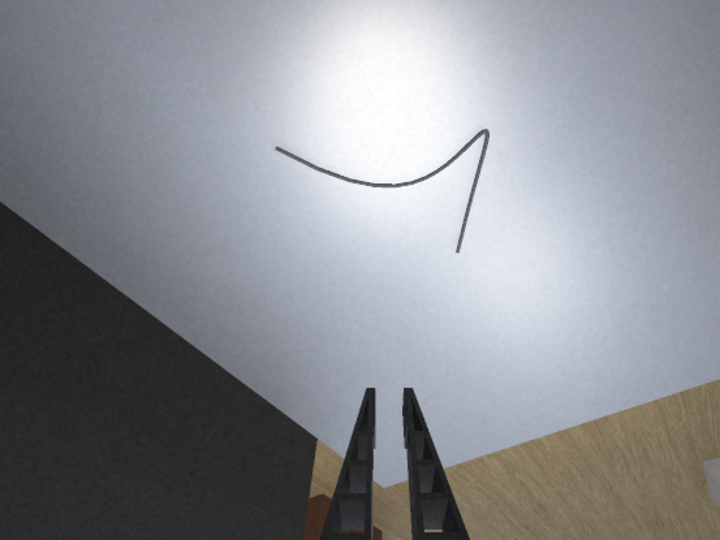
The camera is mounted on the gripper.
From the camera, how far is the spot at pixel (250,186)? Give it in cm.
Approximately 34.9 centimetres
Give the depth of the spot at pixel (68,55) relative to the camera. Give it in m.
Approximately 0.297 metres
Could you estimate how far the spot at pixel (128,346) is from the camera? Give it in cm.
Approximately 61.0 centimetres
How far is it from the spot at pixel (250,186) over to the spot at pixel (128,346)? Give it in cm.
Approximately 42.7 centimetres
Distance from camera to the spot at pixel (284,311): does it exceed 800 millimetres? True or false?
False
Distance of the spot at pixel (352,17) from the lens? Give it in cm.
Approximately 27.2 centimetres
